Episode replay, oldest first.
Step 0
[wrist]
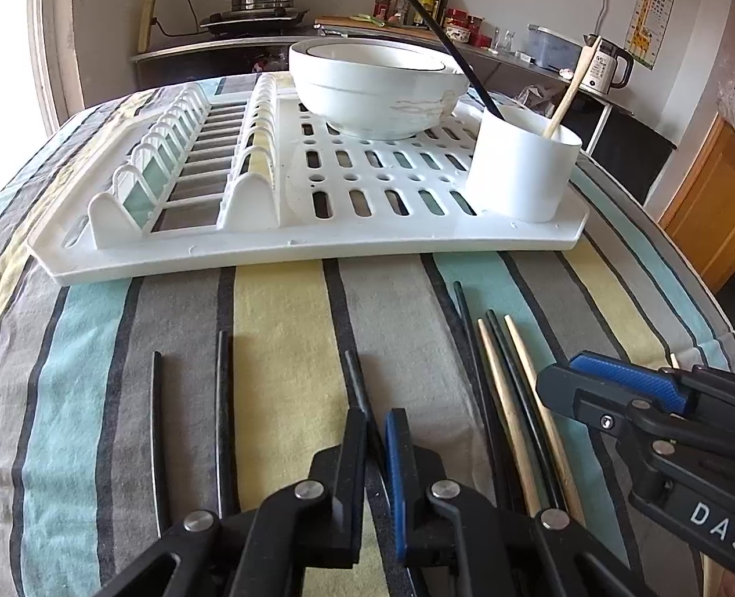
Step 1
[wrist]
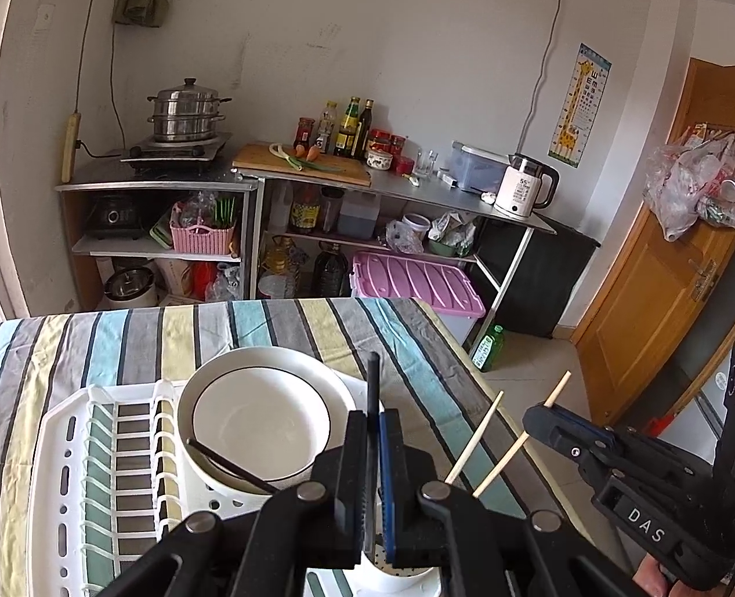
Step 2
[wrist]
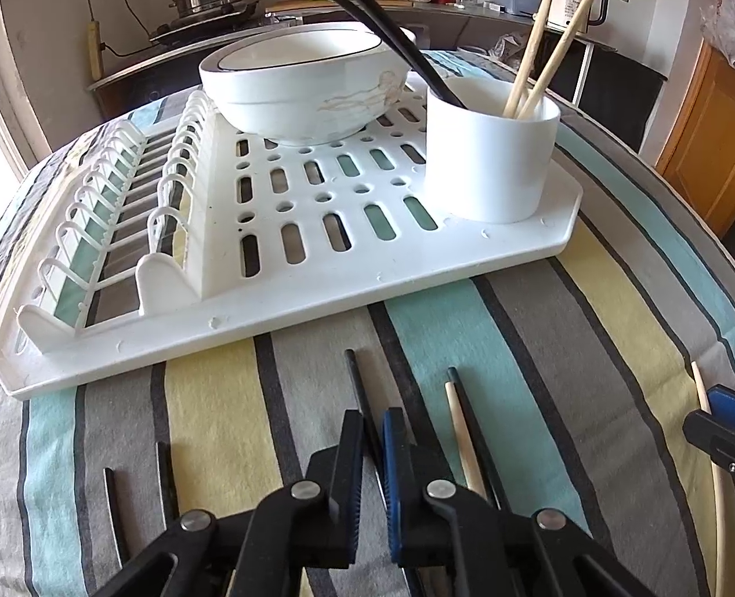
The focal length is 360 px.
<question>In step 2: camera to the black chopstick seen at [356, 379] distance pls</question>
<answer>About 136 mm.</answer>
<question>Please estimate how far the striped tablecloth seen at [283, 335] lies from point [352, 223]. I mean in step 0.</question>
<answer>My estimate is 76 mm.</answer>
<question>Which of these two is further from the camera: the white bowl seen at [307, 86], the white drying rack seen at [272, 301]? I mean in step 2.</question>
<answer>The white bowl is the farther one.</answer>
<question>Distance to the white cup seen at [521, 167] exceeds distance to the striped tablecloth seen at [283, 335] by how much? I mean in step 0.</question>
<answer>Looks like 42 mm.</answer>
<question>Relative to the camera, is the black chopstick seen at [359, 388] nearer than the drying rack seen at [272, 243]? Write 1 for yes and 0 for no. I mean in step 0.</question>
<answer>1</answer>
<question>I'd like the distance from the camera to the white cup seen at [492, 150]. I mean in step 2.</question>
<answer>142 mm or so.</answer>
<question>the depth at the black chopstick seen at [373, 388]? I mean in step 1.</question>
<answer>The black chopstick seen at [373, 388] sits about 135 mm away.</answer>
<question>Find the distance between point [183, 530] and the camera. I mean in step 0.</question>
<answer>57 mm, roughly.</answer>
